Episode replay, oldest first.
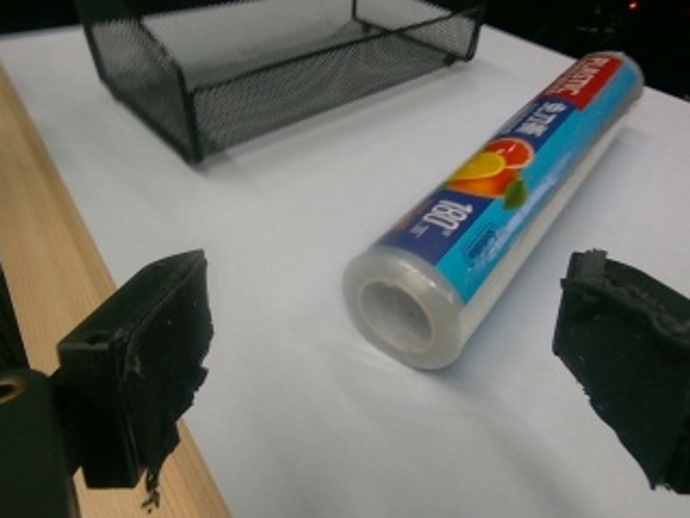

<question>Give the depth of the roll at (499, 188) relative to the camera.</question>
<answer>22.4 cm</answer>
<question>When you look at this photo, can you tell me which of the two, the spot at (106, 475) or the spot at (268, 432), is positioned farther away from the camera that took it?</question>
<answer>the spot at (268, 432)</answer>
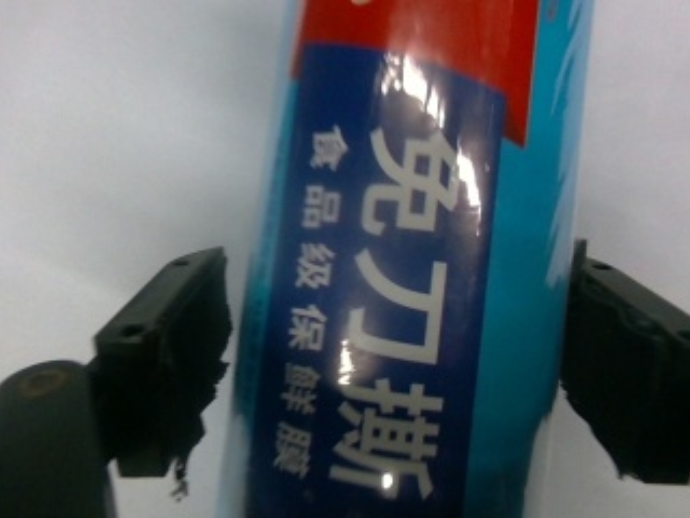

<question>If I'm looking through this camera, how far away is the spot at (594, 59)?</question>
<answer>12.6 cm</answer>
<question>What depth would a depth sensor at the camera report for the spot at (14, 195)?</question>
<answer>11.9 cm</answer>
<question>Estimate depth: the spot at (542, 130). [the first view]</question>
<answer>26.7 cm</answer>
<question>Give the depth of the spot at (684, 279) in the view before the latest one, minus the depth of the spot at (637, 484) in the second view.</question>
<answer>15.2 cm</answer>
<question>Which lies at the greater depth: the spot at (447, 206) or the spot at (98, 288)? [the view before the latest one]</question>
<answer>the spot at (98, 288)</answer>
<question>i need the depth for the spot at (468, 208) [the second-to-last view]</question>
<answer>21.2 cm</answer>
